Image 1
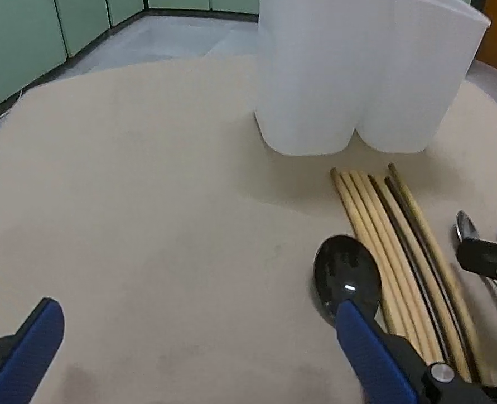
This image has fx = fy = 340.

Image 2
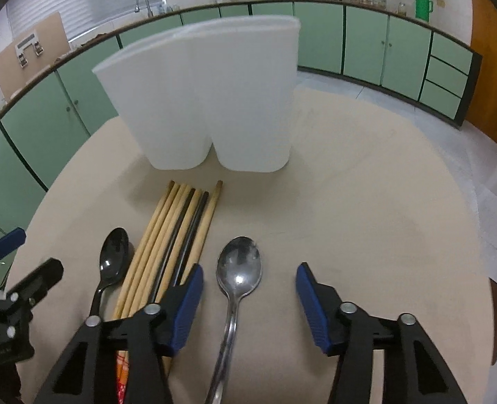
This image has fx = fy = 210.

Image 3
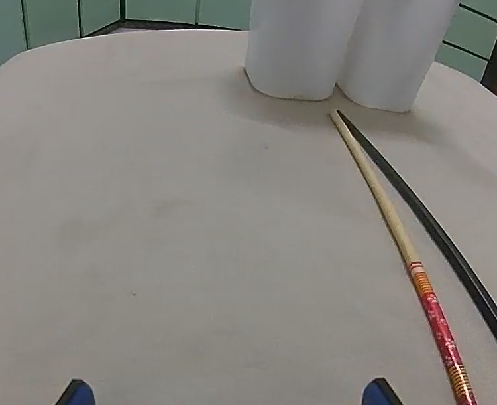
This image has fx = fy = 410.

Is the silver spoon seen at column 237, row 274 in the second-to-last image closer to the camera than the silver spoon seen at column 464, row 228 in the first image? yes
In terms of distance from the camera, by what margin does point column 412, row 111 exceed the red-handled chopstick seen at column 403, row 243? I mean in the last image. 14.1 centimetres
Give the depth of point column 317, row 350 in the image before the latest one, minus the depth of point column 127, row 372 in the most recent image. -2.6 centimetres
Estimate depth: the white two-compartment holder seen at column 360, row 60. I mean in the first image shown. 16.4 centimetres
